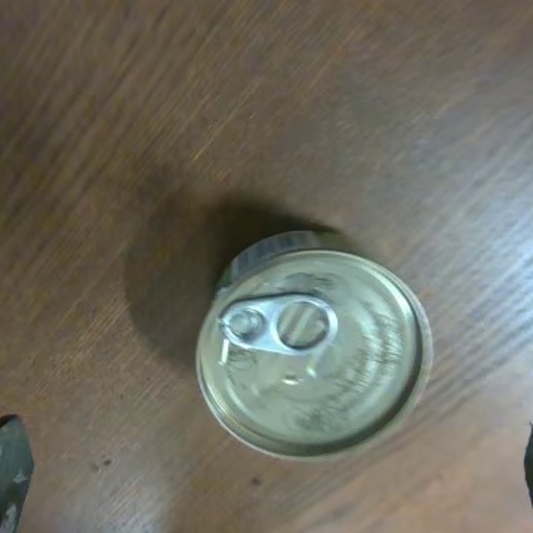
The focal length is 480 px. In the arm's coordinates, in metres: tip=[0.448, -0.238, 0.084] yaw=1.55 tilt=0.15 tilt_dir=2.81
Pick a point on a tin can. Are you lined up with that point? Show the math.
Tin can: pixel (317, 350)
Going straight down, the gripper lands at: (273, 325)
Offset right in the picture ≈ 0.014 m
Offset up in the picture ≈ -0.011 m
Picture right, in the arm's axes = (cos(yaw), sin(yaw)) = (cos(1.55), sin(1.55)) = (0.021, 1.000)
Picture up, in the arm's axes = (-sin(yaw), cos(yaw)) = (-1.000, 0.021)
Move = offset right × picture right + offset up × picture up = 0.014 × (0.021, 1.000) + (-0.011) × (-1.000, 0.021) = (0.011, 0.014) m
Goal = tip + move = (0.448, -0.238) + (0.011, 0.014) = (0.459, -0.224) m
Distance to move = √(0.011² + 0.014²) = 0.018 m
Lined up (within 0.02 m)? 0.018 < 0.02, so yes
